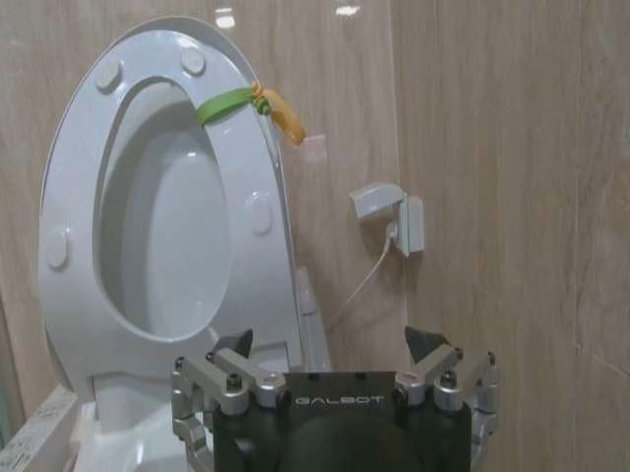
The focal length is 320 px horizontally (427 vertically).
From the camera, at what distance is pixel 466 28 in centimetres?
55.5

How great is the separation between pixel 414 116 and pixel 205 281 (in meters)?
0.593

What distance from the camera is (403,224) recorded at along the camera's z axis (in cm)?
73.3

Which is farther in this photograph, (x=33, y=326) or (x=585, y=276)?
(x=33, y=326)

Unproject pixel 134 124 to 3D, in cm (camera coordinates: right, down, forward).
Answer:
(-29.1, -13.8, 50.3)

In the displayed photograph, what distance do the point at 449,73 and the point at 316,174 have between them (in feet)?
1.162

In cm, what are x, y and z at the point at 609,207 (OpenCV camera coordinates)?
(29.9, -2.4, 32.2)

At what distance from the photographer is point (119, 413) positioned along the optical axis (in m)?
0.514

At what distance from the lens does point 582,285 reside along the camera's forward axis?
363mm

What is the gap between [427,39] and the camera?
0.713m

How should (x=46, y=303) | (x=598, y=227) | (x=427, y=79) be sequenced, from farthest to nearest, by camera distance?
(x=427, y=79)
(x=46, y=303)
(x=598, y=227)

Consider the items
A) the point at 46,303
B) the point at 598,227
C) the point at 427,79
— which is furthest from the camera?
the point at 427,79

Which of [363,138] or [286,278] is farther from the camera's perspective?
[363,138]

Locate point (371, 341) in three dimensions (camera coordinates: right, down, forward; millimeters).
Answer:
(143, 202, 843)

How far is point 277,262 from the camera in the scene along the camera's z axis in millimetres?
461

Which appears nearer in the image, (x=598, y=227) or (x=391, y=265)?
(x=598, y=227)

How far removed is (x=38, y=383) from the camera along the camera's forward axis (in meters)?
0.804

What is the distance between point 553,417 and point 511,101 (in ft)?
1.099

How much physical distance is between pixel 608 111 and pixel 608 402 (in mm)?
233

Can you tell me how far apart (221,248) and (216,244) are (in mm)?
11

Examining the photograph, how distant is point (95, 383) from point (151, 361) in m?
0.107

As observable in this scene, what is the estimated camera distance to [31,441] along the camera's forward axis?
1.597 ft

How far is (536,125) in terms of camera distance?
41.1cm
